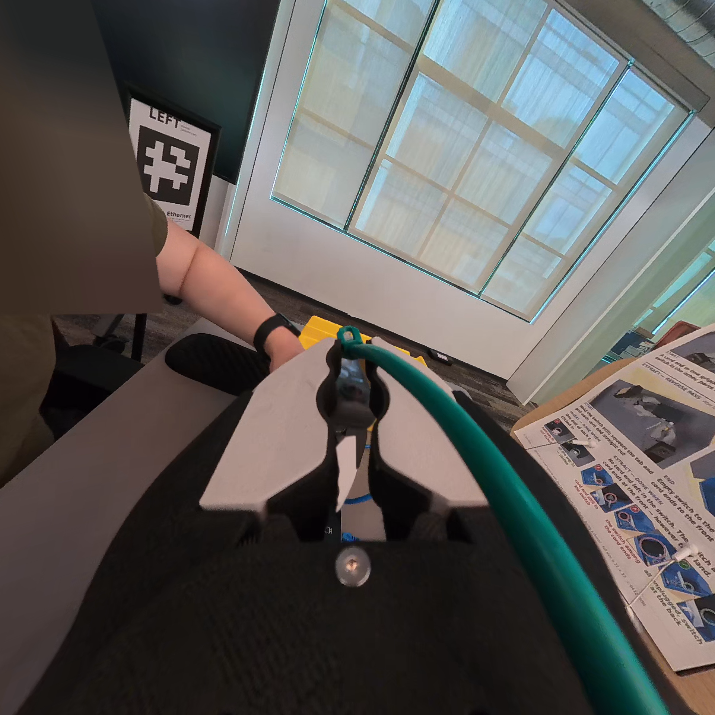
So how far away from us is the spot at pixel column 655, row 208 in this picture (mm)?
2683 mm
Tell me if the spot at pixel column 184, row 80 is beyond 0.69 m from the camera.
yes
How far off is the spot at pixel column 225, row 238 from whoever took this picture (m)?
2.557 m
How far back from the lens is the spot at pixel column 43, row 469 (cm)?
30.5 cm
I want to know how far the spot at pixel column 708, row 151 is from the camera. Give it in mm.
2451 mm
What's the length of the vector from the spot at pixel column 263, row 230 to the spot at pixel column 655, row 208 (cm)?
352.1 cm
